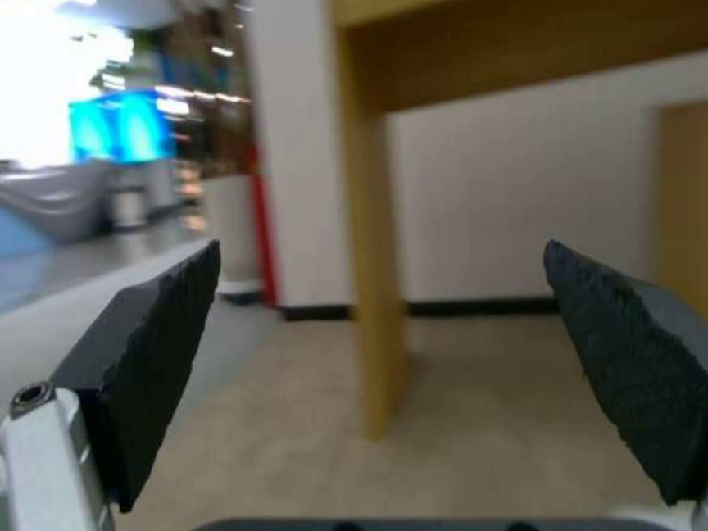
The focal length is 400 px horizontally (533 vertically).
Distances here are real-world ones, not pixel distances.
Find the distance between the spot at (574, 206) and the spot at (492, 289). Tell me briefly.
Answer: That's roughly 1.2 feet.
In terms of distance to the camera, which is greater: the spot at (574, 206) or the spot at (439, 279)? Tell me briefly.
Answer: My answer is the spot at (439, 279).
What is the distance between the camera and the spot at (492, 289)? Tell me briefly.
Answer: 5.0 feet from the camera.
Check whether the distance from the camera to the spot at (278, 39) is below 2 feet. Return a boolean.
Answer: False
The spot at (452, 65) and the spot at (601, 470): which of them is farther from the lens? Tell me briefly.
Answer: That would be the spot at (452, 65).
Straight-line distance, the spot at (601, 470) to the spot at (439, 279)? Tell me briefly.
Answer: approx 2.8 feet
What is the distance between the camera and the spot at (603, 463)? Tell me briefly.
Answer: It's 2.6 feet away.
